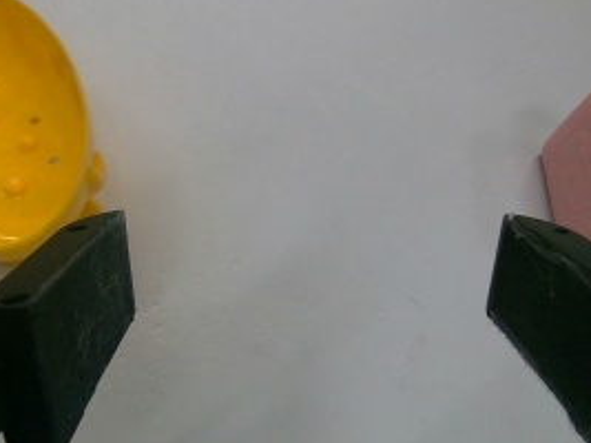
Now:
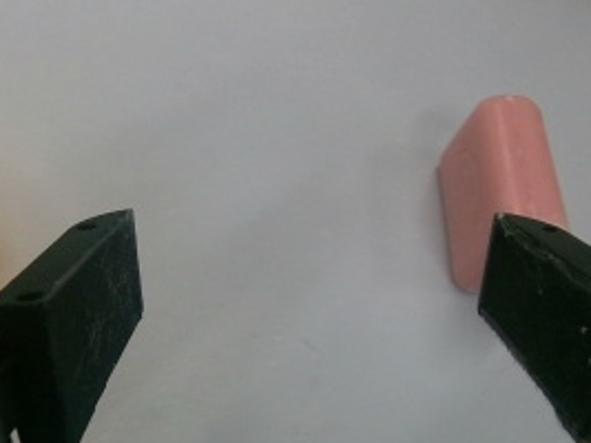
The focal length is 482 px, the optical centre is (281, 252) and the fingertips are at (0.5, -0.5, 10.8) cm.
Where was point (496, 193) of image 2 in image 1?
out of view
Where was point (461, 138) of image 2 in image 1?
[574, 120]
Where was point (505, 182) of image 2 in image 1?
out of view
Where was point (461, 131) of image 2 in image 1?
[574, 114]
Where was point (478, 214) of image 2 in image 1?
out of view
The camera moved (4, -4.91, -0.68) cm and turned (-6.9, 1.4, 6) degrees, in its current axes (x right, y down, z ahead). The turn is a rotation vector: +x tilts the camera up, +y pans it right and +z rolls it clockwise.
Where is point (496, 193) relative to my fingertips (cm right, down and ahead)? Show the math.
Same point in image 1: out of view, so can't triangulate
Estimated depth ≈ 19.4 cm
Right of the camera = (x - centre x) * depth / focal length = (496 - 281) * 19.4 / 482 = 8.7 cm
Down from the camera = (y - centre y) * depth / focal length = (193 - 252) * 19.4 / 482 = -2.4 cm
From the fingertips = (right, down, depth) - fingertips = (8.7, -2.4, 19.4) - (0.5, -0.5, 10.8) = (8.2, -1.9, 8.6) cm
Would the fingertips close on that exact spot? no
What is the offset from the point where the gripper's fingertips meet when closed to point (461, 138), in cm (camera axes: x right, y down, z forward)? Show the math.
Same point in image 1: (574, 120)
Lens distortion: small
Without the rotation = (574, 120) rotated by (6.9, -1.4, -6) degrees = (552, 27)
Shift in y = 27 - 138 = -111 px
Pixels from centre = 27 - 252 = -225 px
Depth = (focal length * move down - pixels from centre * move ahead) / shift = (482 * (-4.91) - (-225) * (-0.68)) / (-111) = (-2366.62 - 153) / (-111) = -2519.62 / (-111) = 22.7 cm
Right of the camera = (x - centre x) * depth / focal length = (461 - 281) * 22.7 / 482 = 8.5 cm
Down from the camera = (y - centre y) * depth / focal length = (138 - 252) * 22.7 / 482 = -5.4 cm
From the fingertips = (right, down, depth) - fingertips = (8.5, -5.4, 22.7) - (0.5, -0.5, 10.8) = (8.0, -4.9, 11.9) cm
Would the fingertips close on that exact spot? no
